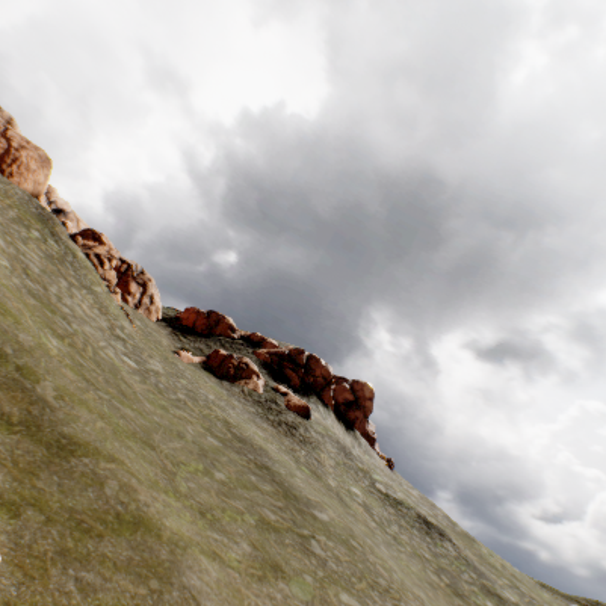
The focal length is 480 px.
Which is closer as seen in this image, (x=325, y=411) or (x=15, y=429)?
(x=15, y=429)

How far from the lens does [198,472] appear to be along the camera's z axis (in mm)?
20881

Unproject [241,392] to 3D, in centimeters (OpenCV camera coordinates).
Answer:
(-590, 869, 4540)

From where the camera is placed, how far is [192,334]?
5785cm

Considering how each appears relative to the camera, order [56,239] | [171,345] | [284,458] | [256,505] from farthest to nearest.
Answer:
1. [171,345]
2. [56,239]
3. [284,458]
4. [256,505]

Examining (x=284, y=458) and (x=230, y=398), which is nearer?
(x=284, y=458)

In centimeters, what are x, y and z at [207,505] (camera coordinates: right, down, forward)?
(-366, 784, 1803)

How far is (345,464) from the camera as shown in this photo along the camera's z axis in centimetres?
4270

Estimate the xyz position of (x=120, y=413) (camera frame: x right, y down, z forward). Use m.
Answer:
(-7.68, 4.73, 19.99)

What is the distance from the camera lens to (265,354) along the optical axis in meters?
56.5

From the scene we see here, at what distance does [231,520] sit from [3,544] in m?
9.84

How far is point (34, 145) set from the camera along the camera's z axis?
166ft

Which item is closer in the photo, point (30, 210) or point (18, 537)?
point (18, 537)

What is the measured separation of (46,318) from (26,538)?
49.5ft

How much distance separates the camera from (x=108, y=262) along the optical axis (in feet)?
151

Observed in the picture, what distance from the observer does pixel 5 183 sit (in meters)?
42.6

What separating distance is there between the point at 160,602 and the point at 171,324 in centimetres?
5020

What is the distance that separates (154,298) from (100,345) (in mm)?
29235

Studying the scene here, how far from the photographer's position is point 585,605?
55977mm

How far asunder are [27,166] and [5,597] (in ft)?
160

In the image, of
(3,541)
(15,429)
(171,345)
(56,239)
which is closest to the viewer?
(3,541)

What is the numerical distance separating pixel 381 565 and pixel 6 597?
1876 centimetres

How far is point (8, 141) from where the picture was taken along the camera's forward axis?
48.1 m
